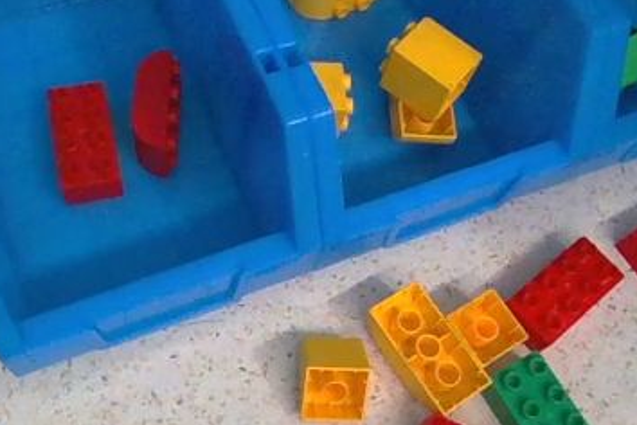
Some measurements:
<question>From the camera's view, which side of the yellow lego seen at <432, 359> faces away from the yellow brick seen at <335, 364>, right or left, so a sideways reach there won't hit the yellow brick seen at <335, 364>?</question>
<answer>Right.</answer>
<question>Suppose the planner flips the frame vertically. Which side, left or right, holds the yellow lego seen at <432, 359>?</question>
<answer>Right.</answer>
